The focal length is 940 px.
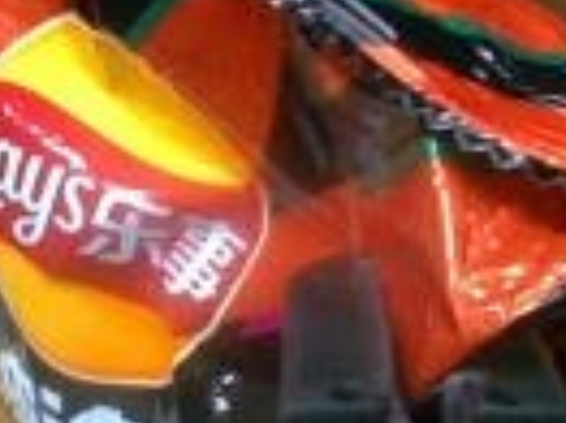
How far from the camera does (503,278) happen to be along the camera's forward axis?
0.289 feet

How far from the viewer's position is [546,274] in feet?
0.29

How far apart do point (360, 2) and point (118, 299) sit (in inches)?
2.03

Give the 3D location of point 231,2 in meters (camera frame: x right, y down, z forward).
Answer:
(-0.006, -0.025, 0.117)

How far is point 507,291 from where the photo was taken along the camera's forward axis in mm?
87

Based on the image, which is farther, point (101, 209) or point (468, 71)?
point (101, 209)

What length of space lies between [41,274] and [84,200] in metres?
0.01

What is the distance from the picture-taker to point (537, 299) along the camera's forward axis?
86mm

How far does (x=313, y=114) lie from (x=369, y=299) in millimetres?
25

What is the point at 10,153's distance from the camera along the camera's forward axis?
0.14 metres

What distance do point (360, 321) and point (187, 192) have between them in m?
0.04

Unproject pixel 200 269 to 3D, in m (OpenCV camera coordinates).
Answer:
(-0.010, 0.008, 0.119)

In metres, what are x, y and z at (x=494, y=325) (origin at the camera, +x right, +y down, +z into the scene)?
(0.020, 0.011, 0.087)

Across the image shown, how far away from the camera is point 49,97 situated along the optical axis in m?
0.13

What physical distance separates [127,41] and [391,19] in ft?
0.13

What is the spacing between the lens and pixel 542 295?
0.09 meters

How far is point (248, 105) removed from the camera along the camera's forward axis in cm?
11.6

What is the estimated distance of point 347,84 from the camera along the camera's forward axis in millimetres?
102

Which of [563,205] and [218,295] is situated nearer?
[563,205]
